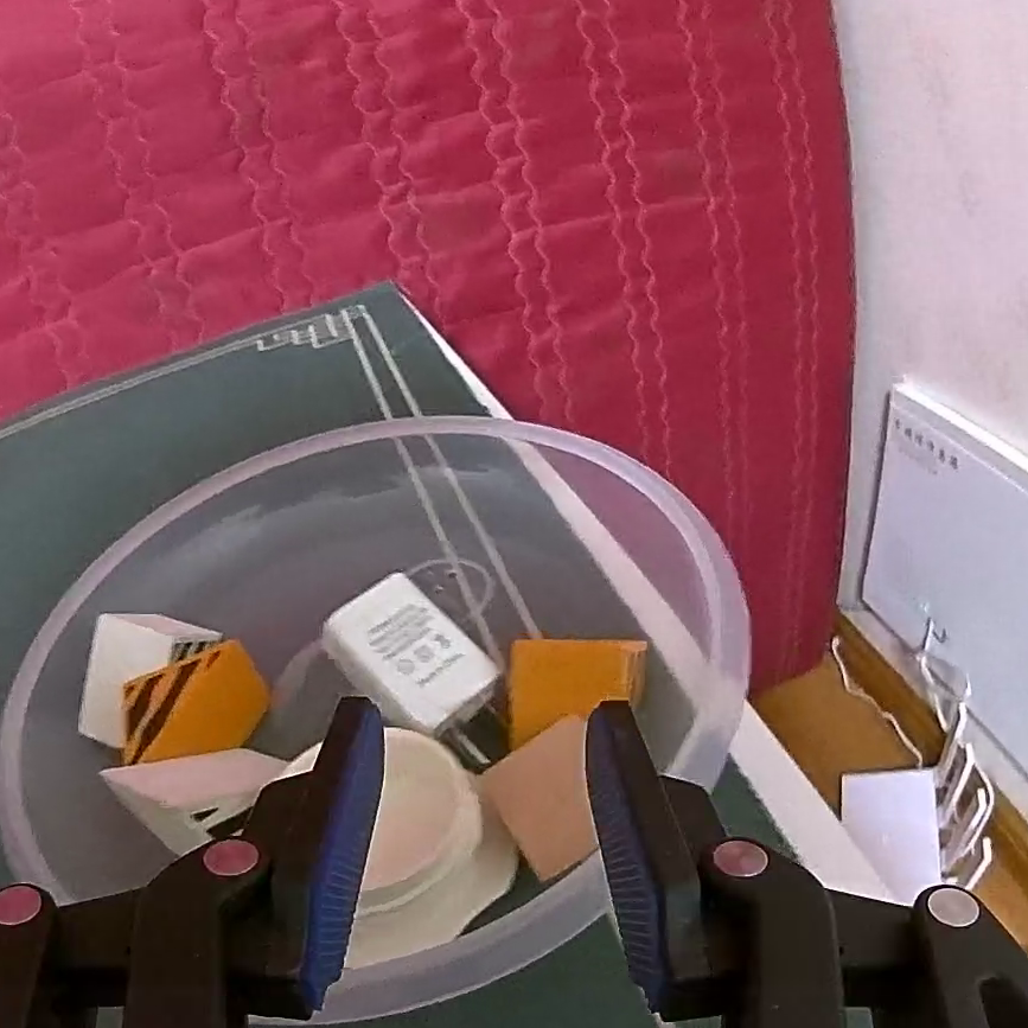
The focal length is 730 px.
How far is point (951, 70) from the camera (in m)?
0.471
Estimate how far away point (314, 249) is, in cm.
55.9
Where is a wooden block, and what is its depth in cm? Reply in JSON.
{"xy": [559, 679], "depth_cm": 18.3}
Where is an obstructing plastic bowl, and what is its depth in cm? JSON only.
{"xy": [525, 530], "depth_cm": 27.7}
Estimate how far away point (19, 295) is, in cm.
49.9
